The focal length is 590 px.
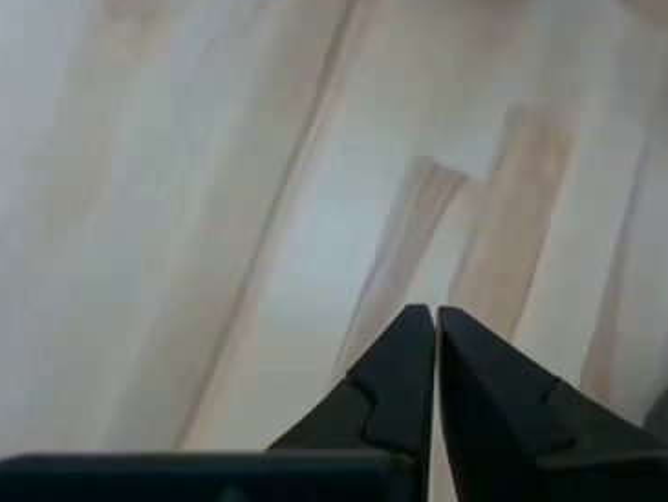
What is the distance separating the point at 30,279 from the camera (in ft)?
0.893

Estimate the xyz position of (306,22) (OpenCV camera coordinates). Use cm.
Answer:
(-1.4, -11.8, 30.4)

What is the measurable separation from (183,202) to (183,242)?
0.019m

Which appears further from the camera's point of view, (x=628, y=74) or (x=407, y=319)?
(x=628, y=74)

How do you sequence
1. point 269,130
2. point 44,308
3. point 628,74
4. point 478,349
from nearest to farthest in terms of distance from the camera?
1. point 478,349
2. point 44,308
3. point 269,130
4. point 628,74

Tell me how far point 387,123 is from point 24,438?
8.71 inches

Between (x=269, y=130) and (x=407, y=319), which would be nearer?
(x=407, y=319)

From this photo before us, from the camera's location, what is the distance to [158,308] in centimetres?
28.0

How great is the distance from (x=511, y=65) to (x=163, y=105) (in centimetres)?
18.7

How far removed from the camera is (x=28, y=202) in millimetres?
275

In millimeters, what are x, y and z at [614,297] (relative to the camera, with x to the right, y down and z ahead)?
(158, 26, 323)

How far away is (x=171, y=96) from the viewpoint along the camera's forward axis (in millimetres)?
289

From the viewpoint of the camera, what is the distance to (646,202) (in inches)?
13.06

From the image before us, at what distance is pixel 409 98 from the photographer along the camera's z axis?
0.310 metres

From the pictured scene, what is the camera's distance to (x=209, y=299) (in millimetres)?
285

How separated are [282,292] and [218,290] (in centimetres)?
3.0

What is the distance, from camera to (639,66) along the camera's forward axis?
338mm

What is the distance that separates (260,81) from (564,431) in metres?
0.265

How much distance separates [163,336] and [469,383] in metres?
0.225

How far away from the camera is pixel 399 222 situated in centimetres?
30.4

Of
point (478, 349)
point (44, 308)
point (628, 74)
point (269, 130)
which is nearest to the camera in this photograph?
point (478, 349)

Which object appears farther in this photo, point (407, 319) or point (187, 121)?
point (187, 121)

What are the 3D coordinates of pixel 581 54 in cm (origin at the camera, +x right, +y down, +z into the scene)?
(14.5, -11.5, 33.1)
